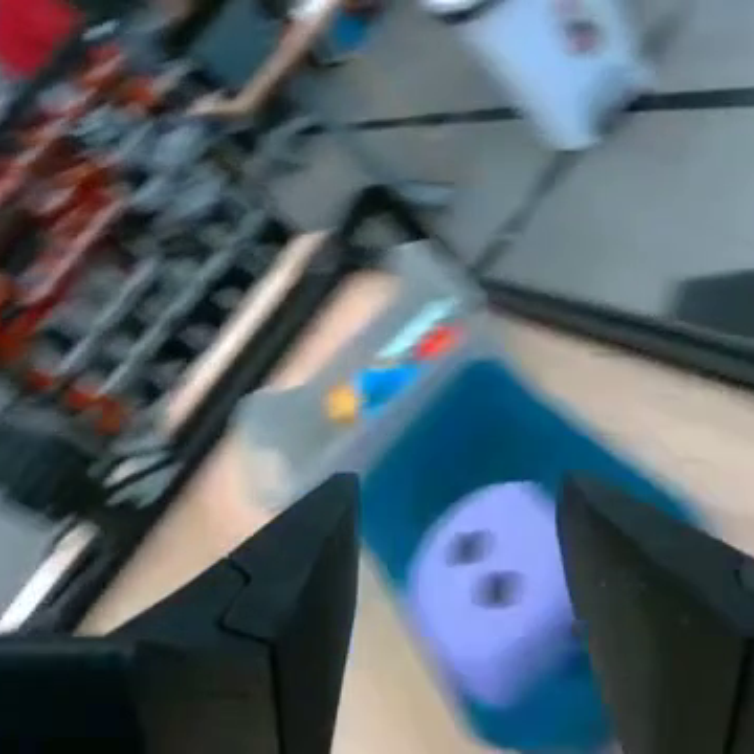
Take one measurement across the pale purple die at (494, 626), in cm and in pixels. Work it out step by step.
Physical size ≈ 8.9 cm
Edges: (471, 495), (508, 704)
Apparent size = sqrt((508 - 471)^2 + (704 - 495)^2) = 212 px
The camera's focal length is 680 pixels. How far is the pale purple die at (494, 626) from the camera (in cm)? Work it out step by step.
Distance = focal length * physical size / apparent size = 680 * 8.9 / 212 = 28.5 cm
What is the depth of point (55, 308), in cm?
213.0
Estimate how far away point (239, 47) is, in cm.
211.1
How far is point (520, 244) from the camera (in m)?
2.09
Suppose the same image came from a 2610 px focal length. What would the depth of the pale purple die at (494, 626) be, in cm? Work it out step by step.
Distance = focal length * physical size / apparent size = 2610 * 8.9 / 212 = 109.6 cm
